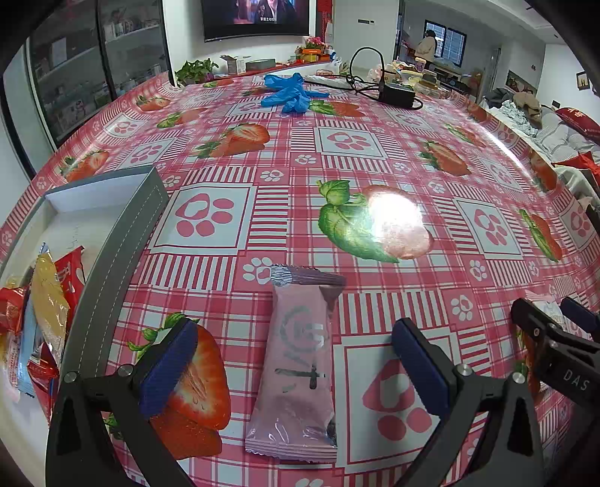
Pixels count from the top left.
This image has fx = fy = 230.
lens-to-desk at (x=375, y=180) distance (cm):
18
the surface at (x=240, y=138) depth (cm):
22
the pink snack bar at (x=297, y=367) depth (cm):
9
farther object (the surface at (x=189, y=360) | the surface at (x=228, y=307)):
surface at (x=228, y=307)
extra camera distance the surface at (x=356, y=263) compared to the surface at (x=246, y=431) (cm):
5
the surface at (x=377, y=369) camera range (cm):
10
